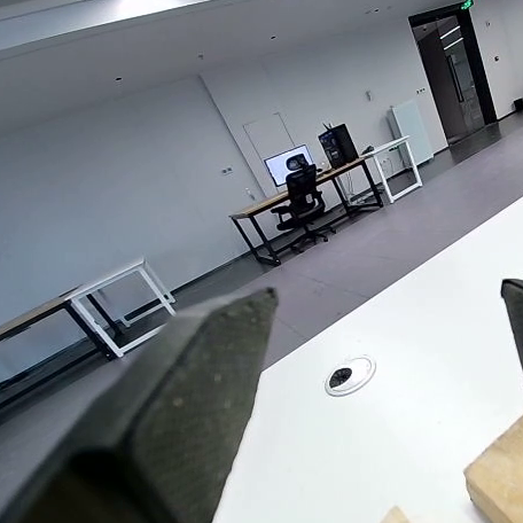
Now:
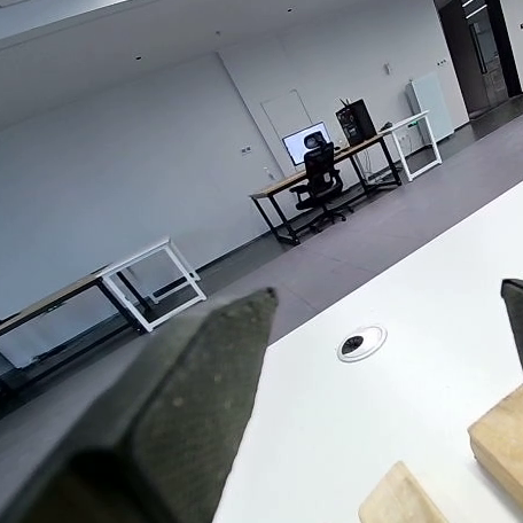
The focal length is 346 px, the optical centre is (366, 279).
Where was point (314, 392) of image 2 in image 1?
[303, 429]
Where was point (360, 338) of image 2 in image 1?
[348, 371]
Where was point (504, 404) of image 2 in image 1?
[499, 443]
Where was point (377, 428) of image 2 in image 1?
[370, 468]
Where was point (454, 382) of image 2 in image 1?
[446, 417]
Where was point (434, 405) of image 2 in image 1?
[427, 442]
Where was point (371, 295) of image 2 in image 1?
[358, 323]
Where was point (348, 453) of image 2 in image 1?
[339, 496]
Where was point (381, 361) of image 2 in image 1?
[371, 395]
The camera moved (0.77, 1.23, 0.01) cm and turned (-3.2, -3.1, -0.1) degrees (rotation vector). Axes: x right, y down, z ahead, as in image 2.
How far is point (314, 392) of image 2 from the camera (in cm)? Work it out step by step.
Same point in image 1: (303, 429)
Lens distortion: small
Corrected for the turn = (303, 429) rotated by (3.2, 3.1, 0.1) degrees = (323, 405)
Parallax in y = 405 − 392 = 13 px
Pixels from centre = 405 − 279 = 126 px
Depth = (focal length × move down − pixels from centre × move ahead) ÷ parallax = (346 × 1.23 − 126 × 0.01) ÷ 13 = (425.58 − 1.26) ÷ 13 = 424.32 ÷ 13 = 32.6 cm
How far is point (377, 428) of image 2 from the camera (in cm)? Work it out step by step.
Same point in image 1: (370, 468)
Lens distortion: small
Corrected for the turn = (370, 468) rotated by (3.2, 3.1, 0.1) degrees = (388, 444)
Parallax in y = 444 − 428 = 16 px
Pixels from centre = 444 − 279 = 165 px
Depth = (focal length × move down − pixels from centre × move ahead) ÷ parallax = (346 × 1.23 − 165 × 0.01) ÷ 16 = (425.58 − 1.65) ÷ 16 = 423.93 ÷ 16 = 26.5 cm
